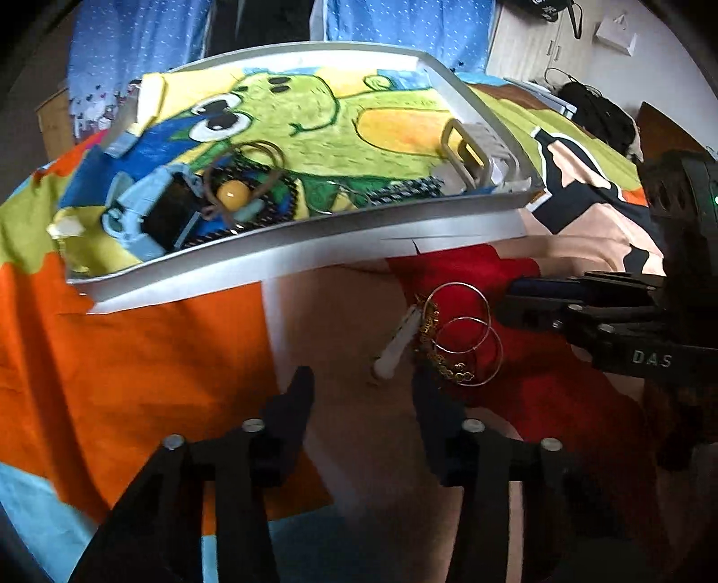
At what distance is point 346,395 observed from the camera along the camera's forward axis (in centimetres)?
12.8

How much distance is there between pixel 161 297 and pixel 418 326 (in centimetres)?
15.1

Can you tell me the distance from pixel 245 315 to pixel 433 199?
0.405 feet

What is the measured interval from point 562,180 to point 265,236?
0.364m

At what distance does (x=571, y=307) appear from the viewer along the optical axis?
11.1 cm

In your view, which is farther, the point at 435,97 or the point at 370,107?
the point at 435,97

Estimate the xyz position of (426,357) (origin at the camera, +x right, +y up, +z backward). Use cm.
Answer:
(3.8, -3.1, -15.1)

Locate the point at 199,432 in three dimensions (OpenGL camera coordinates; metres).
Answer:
(-0.068, -0.055, -0.092)

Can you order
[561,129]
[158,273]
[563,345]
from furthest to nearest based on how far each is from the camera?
[561,129] > [563,345] > [158,273]

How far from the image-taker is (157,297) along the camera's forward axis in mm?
126

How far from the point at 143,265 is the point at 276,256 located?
0.246 feet

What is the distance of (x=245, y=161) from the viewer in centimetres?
16.4

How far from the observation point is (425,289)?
16.9cm

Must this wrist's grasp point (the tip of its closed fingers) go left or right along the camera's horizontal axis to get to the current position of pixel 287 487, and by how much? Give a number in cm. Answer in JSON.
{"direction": "left", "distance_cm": 2.6}

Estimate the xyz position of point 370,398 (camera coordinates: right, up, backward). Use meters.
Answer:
(0.005, -0.047, -0.129)

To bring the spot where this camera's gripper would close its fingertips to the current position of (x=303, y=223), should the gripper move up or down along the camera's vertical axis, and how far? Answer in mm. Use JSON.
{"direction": "up", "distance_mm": 74}

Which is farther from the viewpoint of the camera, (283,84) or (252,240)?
(283,84)

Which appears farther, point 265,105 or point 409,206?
point 265,105

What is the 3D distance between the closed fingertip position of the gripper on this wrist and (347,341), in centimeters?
2.1

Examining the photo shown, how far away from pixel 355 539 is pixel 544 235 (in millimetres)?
271

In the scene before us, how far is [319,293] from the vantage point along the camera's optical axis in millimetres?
152

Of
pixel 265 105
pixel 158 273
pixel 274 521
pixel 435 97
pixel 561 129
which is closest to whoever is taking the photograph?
pixel 274 521

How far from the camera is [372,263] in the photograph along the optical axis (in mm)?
165

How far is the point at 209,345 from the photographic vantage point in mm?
126

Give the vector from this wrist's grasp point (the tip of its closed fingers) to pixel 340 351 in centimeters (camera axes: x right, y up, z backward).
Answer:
(-1.0, 0.9, -1.1)

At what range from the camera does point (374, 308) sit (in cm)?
15.7
